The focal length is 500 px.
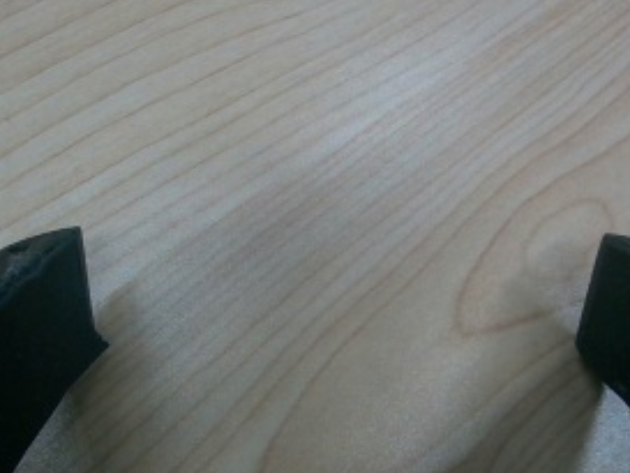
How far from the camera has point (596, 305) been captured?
0.274 feet

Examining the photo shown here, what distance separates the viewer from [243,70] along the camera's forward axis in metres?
0.122

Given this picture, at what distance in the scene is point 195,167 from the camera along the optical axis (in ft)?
0.361

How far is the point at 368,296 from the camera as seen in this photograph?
0.100 m

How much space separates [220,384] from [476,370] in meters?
0.047

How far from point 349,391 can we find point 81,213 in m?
0.066

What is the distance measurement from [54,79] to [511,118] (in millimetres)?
110

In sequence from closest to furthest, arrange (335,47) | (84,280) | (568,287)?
(84,280), (568,287), (335,47)

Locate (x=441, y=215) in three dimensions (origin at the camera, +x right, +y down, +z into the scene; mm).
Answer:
(27, -4, 108)

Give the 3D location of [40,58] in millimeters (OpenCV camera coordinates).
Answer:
(-69, -44, 121)

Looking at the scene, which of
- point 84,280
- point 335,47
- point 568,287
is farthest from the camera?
point 335,47

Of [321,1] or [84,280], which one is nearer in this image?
[84,280]

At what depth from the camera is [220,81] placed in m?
0.120

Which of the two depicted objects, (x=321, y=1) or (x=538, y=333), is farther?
(x=321, y=1)

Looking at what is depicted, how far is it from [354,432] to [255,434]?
0.018 metres

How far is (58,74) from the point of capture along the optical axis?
0.390 ft

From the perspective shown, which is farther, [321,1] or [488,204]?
[321,1]

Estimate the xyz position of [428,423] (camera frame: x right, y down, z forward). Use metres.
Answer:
(0.020, 0.033, 0.090)

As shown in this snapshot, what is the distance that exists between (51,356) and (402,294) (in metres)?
0.063

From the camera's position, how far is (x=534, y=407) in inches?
3.64

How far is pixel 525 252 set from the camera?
0.346 ft

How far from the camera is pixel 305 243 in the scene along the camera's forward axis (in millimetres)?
104

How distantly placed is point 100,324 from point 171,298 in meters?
0.014
